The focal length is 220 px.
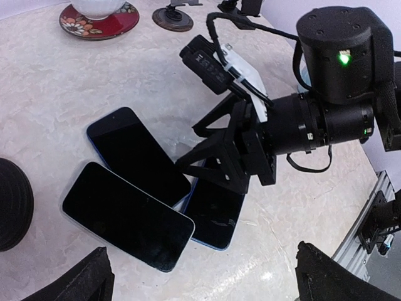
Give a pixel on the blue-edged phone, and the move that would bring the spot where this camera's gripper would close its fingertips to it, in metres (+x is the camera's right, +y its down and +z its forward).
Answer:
(216, 219), offset (0.018, 0.036, 0.174)

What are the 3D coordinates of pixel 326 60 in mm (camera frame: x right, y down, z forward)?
(86, -62, 127)

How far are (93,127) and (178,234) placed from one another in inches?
6.57

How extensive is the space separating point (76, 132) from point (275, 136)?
0.782 ft

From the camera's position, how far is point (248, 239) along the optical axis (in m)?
0.280

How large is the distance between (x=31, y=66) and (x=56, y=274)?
12.06 inches

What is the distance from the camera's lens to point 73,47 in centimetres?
30.9

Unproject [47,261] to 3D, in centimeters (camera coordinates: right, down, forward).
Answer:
(-16.8, 12.2, 18.1)

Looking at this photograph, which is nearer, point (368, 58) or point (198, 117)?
point (368, 58)

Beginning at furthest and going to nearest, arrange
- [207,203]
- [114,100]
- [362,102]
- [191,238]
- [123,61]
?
1. [123,61]
2. [114,100]
3. [207,203]
4. [191,238]
5. [362,102]

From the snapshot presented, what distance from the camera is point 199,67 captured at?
0.182 metres

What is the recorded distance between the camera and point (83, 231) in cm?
21.2

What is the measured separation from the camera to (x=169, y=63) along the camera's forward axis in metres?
0.368

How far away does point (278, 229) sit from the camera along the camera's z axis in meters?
0.303

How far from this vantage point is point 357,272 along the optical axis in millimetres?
320

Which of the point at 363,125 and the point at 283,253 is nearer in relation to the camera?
the point at 363,125

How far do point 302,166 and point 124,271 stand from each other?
0.336 m

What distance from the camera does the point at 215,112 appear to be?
0.268 m
